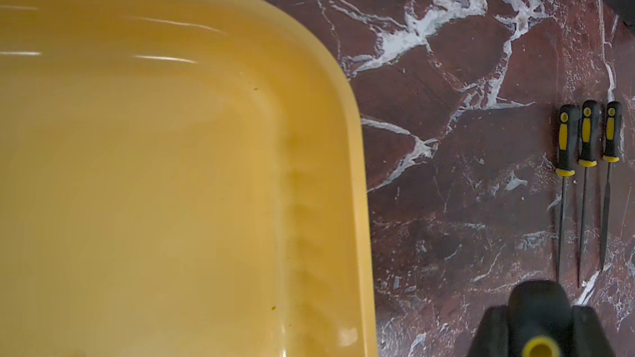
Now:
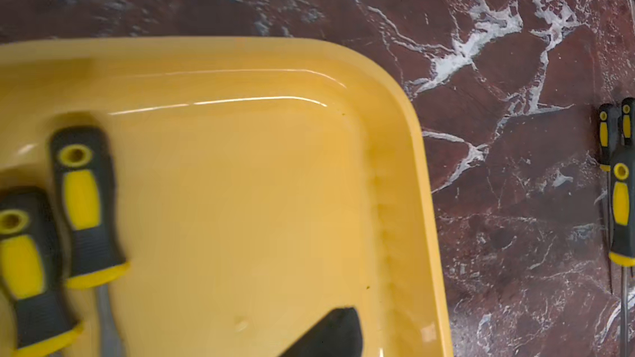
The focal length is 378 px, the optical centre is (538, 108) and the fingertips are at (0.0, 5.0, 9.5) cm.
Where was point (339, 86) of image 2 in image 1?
[254, 53]
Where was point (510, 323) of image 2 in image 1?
[447, 342]
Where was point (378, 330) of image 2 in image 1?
out of view
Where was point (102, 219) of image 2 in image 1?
out of view
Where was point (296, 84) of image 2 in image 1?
[194, 43]
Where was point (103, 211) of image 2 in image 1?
out of view
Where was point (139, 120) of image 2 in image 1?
out of view
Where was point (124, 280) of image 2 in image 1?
out of view
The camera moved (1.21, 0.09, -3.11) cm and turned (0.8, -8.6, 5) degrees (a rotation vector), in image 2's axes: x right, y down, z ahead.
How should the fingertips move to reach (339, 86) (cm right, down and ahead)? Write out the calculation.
Same point in image 1: (254, 53)
Lens distortion: small
With the camera's turn undone = (254, 53) rotated by (-0.8, 8.6, -5) degrees = (332, 83)
Disparity in x = 332 - 339 = -7 px, too small to triangulate
Depth: about 20.6 cm
Right of the camera = (x - centre x) * depth / focal length = (339 - 538) * 20.6 / 378 = -10.8 cm
Down from the camera = (y - centre y) * depth / focal length = (86 - 108) * 20.6 / 378 = -1.2 cm
From the fingertips = (right, down, depth) - fingertips = (-10.8, -1.2, 20.6) - (0.0, 5.0, 9.5) = (-10.8, -6.2, 11.1) cm
Would closing now pinch that exact spot? no
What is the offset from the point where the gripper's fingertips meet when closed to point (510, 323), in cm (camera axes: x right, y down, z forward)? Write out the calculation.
Same point in image 1: (447, 342)
Lens distortion: small
With the camera's turn undone = (447, 342) rotated by (-0.8, 8.6, -5) degrees = (525, 349)
Disparity in y = 349 - 323 = 26 px
Pixels from centre = 349 - 108 = 241 px
Depth = (focal length * move down - pixels from centre * move ahead) / disparity = (378 * 0.09 - 241 * (-3.11)) / 26 = (34.02 - (-749.51)) / 26 = 783.53 / 26 = 30.1 cm
Right of the camera: about -2.2 cm
Down from the camera: about 16.0 cm
From the fingertips = (right, down, depth) - fingertips = (-2.2, 16.0, 30.1) - (0.0, 5.0, 9.5) = (-2.2, 11.0, 20.6) cm
Would closing now pinch that exact spot? no
